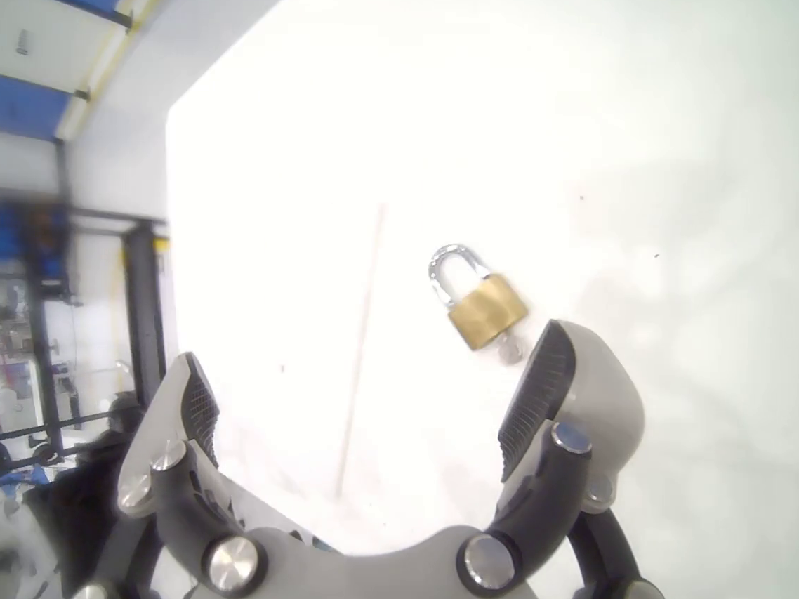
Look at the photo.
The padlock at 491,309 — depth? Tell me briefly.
Seen from the camera, the padlock at 491,309 lies at a depth of 21.8 centimetres.

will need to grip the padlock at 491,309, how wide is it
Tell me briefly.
The padlock at 491,309 has a width of 4.3 centimetres.

